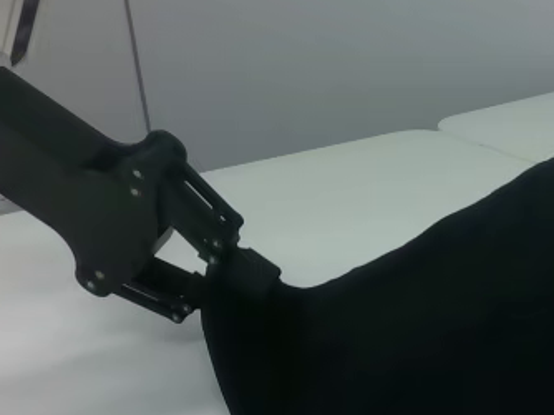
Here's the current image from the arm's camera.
Estimate the true distance between pixel <322, 279> and pixel <14, 163>. (in mm) Roughly is fine. Use a full sentence.
=> The segment joining pixel <322, 279> and pixel <14, 163> has a length of 191 millimetres.
Quick one: how much further out is pixel <534, 47> than pixel <322, 279> in mm? Roughly is fine. Use a full sentence.
=> The range offset of pixel <534, 47> beyond pixel <322, 279> is 388 millimetres.
Need depth of pixel <226, 414> from the camera. (in mm) Roughly is fine. Use a full sentence.
=> Pixel <226, 414> has a depth from the camera of 413 millimetres.
Taking depth into account, what's the distance between pixel <72, 75> and pixel <140, 88> in mm? Roughly is fine. Use a full sentence.
=> The Euclidean distance from pixel <72, 75> to pixel <140, 88> measures 56 millimetres.
From the camera's point of view, is pixel <72, 75> or pixel <14, 163> farther away? Use a full sentence.
=> Comparing pixel <14, 163> with pixel <72, 75>, the object at greater depth is pixel <72, 75>.
camera to pixel <140, 88> distance pls
(in mm) Roughly is fine. Use a full sentence.
=> The depth at pixel <140, 88> is 888 millimetres.
